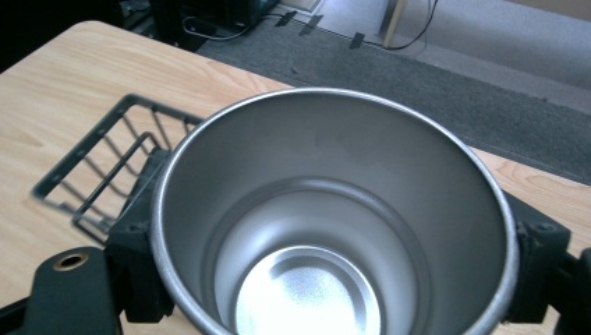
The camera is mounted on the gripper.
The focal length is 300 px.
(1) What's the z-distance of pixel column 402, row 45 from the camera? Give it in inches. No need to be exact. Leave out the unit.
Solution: 58
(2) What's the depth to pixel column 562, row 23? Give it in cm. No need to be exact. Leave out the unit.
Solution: 161
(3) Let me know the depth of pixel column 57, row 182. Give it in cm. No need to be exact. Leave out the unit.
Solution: 18
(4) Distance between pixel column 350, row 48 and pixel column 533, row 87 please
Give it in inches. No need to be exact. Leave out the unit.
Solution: 33
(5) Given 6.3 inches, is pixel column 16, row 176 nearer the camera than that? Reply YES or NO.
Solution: NO
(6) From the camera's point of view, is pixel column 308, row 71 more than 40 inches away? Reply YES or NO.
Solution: YES
